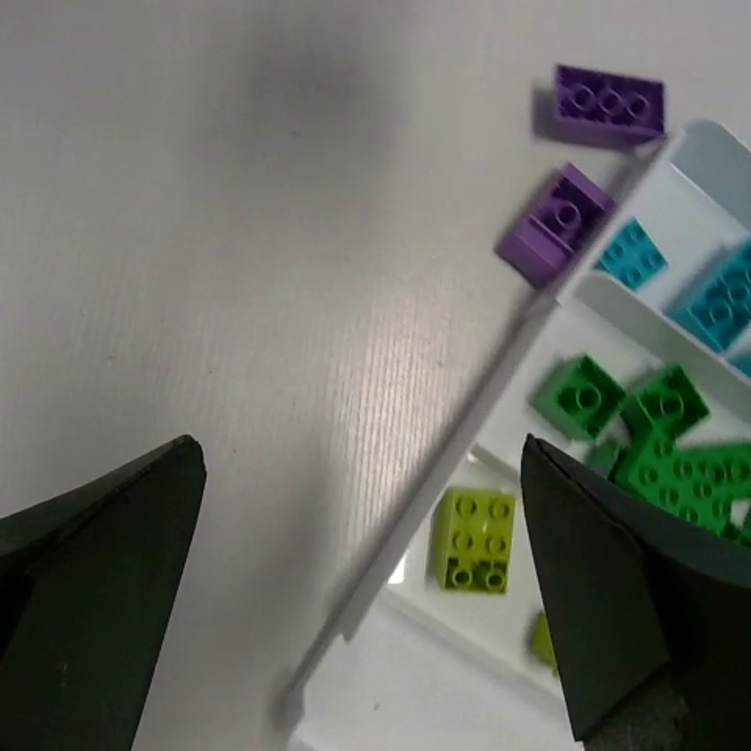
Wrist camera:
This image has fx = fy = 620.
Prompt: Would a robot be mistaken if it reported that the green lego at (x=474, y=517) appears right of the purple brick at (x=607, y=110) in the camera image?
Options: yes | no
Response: yes

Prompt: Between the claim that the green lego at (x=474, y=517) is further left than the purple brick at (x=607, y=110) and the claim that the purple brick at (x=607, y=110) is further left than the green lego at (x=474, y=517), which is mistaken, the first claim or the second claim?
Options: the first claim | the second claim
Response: the second claim

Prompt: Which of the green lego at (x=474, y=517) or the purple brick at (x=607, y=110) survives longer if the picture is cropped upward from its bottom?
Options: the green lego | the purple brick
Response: the purple brick

